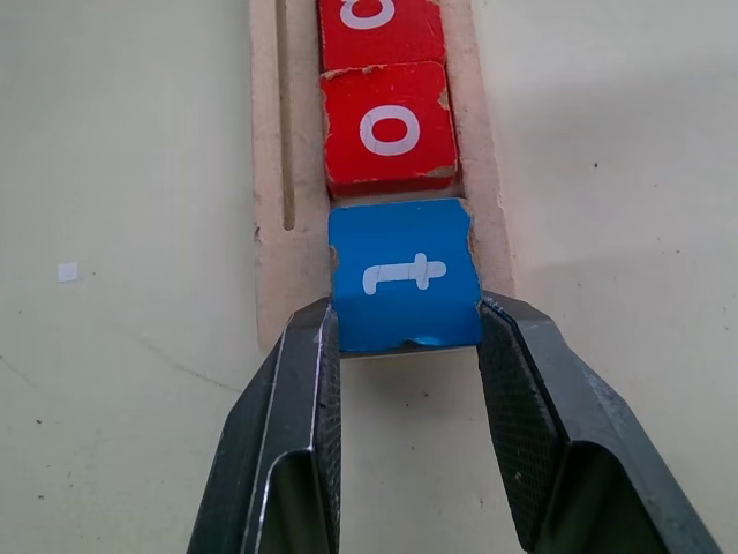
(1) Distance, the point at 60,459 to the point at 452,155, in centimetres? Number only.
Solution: 11.9
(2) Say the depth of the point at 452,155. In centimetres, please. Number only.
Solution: 10.7
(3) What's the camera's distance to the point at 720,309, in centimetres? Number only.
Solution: 11.0
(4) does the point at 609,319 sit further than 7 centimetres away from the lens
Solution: yes
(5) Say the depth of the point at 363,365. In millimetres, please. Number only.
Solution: 108
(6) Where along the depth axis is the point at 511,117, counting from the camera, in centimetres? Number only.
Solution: 12.3
